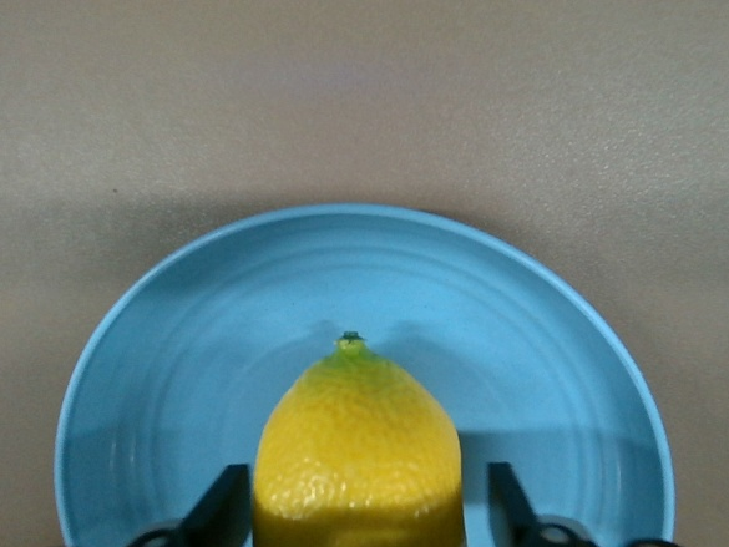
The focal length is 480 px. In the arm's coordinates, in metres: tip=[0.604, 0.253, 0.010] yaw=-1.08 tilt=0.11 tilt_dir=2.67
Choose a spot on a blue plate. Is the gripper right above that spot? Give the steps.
Blue plate: pixel (163, 338)
Spot straight below the gripper: (375, 455)
Gap right in the image ≈ -0.068 m
Gap up in the image ≈ 0.048 m
Image right, in the arm's axes = (cos(yaw), sin(yaw)) = (cos(-1.08), sin(-1.08)) = (0.471, -0.882)
Image up, in the arm's axes = (-sin(yaw), cos(yaw)) = (0.882, 0.471)
Move = gap right × image right + gap up × image up = -0.068 × (0.471, -0.882) + 0.048 × (0.882, 0.471) = (0.010, 0.083) m
Goal = tip + move = (0.604, 0.253) + (0.010, 0.083) = (0.614, 0.336) m
Length of the move = √(0.010² + 0.083²) = 0.084 m
Lined up (within 0.02 m)? 0.084 ≥ 0.02, so no
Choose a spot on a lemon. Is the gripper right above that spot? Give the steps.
Lemon: pixel (359, 469)
Spot straight below the gripper: (375, 455)
Gap right in the image ≈ 0.004 m
Gap up in the image ≈ 0.029 m (measured in the arm's xy plane; from this camera angle, the point appears below the landing spot)
Image right, in the arm's axes = (cos(yaw), sin(yaw)) = (cos(-1.08), sin(-1.08)) = (0.471, -0.882)
Image up, in the arm's axes = (-sin(yaw), cos(yaw)) = (0.882, 0.471)
Move = gap right × image right + gap up × image up = 0.004 × (0.471, -0.882) + 0.029 × (0.882, 0.471) = (0.027, 0.010) m
Goal = tip + move = (0.604, 0.253) + (0.027, 0.010) = (0.631, 0.263) m
Length of the move = √(0.027² + 0.010²) = 0.029 m
Lined up (within 0.02 m)? 0.029 ≥ 0.02, so no
